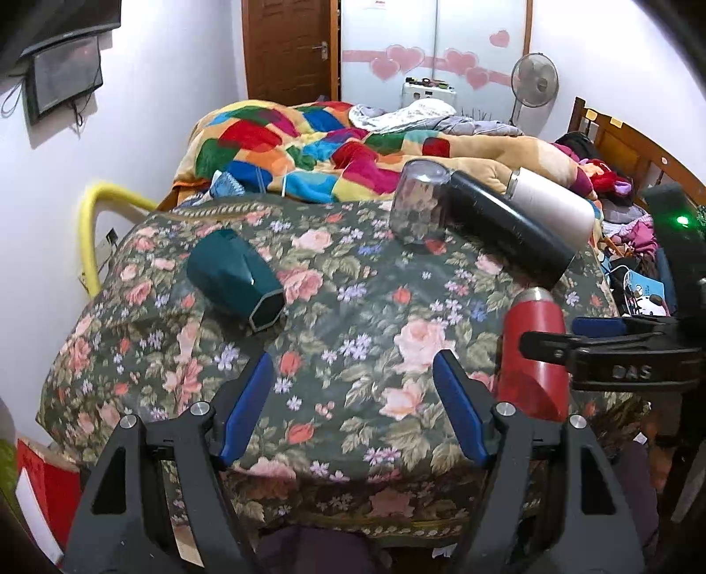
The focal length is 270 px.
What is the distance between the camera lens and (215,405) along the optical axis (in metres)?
0.075

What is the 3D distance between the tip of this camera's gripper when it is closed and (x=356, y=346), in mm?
105

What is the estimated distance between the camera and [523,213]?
0.268 meters

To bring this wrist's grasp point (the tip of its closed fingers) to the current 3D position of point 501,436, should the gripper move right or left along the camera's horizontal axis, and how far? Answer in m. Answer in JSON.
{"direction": "right", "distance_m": 0.043}

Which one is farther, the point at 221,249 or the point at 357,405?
the point at 221,249

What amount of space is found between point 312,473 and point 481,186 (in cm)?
35.3

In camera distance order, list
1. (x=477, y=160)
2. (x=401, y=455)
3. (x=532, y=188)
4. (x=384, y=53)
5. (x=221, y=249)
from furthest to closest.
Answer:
(x=384, y=53) → (x=477, y=160) → (x=532, y=188) → (x=221, y=249) → (x=401, y=455)

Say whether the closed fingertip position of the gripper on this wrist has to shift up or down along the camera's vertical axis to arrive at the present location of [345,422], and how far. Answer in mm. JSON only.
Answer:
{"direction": "down", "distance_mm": 71}

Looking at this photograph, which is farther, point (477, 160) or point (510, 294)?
point (477, 160)

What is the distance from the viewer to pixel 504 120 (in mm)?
1720

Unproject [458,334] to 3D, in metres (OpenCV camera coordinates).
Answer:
(0.098, 0.046, 0.238)

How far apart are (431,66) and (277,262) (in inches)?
84.19

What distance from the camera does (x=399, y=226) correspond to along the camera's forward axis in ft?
1.040

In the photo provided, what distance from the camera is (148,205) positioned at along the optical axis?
1.067 meters

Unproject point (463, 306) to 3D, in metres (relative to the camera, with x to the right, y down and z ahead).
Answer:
(0.111, 0.022, 0.258)

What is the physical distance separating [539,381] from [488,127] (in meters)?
0.840

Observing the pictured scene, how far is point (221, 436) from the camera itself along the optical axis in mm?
64

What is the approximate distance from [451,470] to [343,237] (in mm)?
274

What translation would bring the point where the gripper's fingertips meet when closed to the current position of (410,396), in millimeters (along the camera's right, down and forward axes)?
(46, 56, 72)

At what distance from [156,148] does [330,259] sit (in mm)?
1593

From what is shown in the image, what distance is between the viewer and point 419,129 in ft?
2.497

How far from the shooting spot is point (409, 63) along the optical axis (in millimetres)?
1508

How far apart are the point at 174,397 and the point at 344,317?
0.750ft

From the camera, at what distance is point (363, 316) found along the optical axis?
0.253 metres

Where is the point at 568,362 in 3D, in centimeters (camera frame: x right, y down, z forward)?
(11.8, 4.3, 11.0)

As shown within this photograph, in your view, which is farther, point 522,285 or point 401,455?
point 522,285

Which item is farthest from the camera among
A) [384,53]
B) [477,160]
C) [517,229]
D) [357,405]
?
[384,53]
